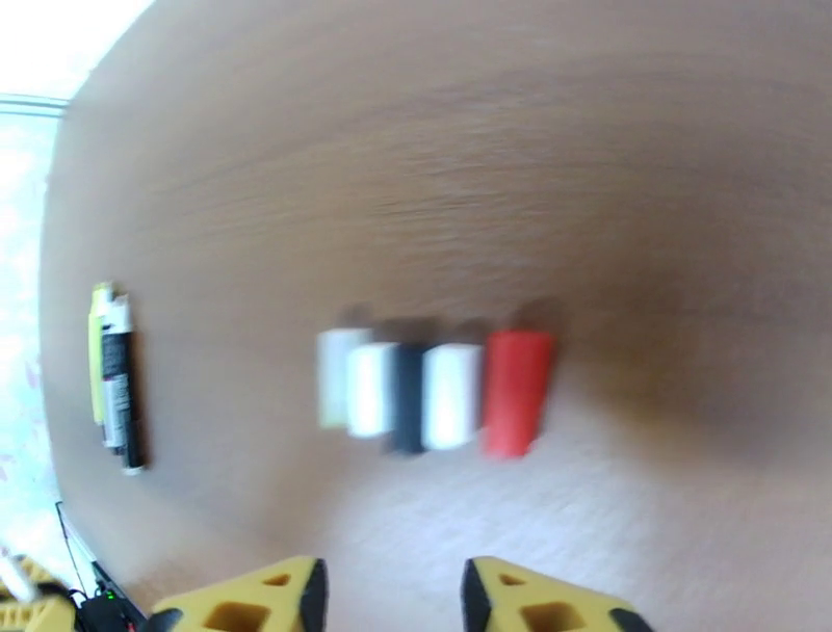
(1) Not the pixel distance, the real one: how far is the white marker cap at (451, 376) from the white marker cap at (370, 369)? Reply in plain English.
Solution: Going straight from the white marker cap at (451, 376) to the white marker cap at (370, 369) covers 3.1 cm.
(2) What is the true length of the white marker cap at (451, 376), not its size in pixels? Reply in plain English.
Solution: The estimated length of the white marker cap at (451, 376) is 3.5 cm.
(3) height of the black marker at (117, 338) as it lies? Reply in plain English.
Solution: In this pose, the height of the black marker at (117, 338) is 1.6 cm.
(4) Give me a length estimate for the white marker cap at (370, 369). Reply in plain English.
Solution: The length of the white marker cap at (370, 369) is about 3.4 cm.
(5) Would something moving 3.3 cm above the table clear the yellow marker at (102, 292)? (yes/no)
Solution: Yes.
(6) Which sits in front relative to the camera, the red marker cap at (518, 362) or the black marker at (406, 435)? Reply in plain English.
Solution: Looking at the red marker cap at (518, 362) and the black marker at (406, 435), the camera sits closer to the red marker cap.
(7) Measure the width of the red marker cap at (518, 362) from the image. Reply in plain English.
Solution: The physical width of the red marker cap at (518, 362) comes out to 2.0 cm.
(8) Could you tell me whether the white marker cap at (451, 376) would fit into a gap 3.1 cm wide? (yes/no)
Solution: Yes.
